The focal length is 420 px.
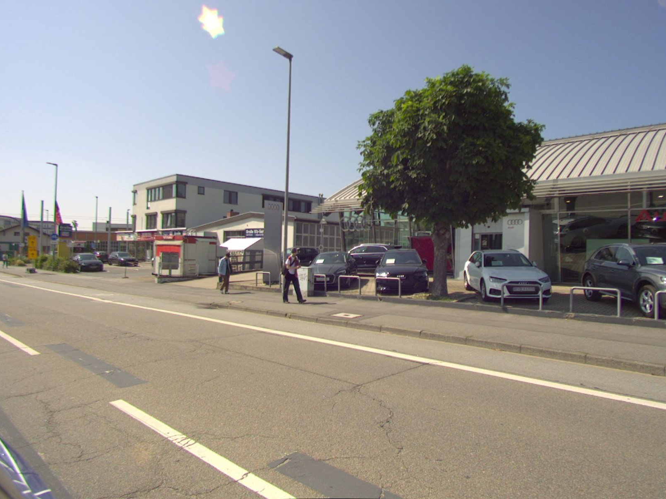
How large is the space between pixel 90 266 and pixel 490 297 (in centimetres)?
3497

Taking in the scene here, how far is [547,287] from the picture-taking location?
437 inches

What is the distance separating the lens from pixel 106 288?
21.4 metres

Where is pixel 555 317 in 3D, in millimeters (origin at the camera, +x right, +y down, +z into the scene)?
(5179, 1528, 9608)

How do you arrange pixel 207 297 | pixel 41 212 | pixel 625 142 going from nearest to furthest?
pixel 207 297 → pixel 625 142 → pixel 41 212

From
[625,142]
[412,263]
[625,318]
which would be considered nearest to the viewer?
[625,318]

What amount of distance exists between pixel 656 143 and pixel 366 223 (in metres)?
13.5

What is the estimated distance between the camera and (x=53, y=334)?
802cm

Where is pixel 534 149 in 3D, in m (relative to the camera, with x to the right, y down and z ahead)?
(5.79, -2.80, 11.86)

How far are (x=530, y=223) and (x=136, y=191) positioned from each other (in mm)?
56306

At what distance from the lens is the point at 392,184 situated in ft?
41.3

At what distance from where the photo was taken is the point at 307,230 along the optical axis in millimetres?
36434

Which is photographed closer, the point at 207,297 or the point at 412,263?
the point at 412,263

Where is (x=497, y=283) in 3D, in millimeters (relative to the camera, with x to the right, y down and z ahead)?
(4524, 909, 11381)

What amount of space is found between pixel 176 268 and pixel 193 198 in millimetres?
29753

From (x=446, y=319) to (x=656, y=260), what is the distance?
515 cm

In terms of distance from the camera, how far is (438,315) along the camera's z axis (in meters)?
10.2

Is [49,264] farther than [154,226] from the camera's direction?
No

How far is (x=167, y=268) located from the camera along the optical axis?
24510mm

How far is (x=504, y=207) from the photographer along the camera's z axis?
11.6 m

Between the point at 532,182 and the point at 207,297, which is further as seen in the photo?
the point at 207,297

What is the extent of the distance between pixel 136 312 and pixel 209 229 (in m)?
35.0

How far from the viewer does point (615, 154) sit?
683 inches
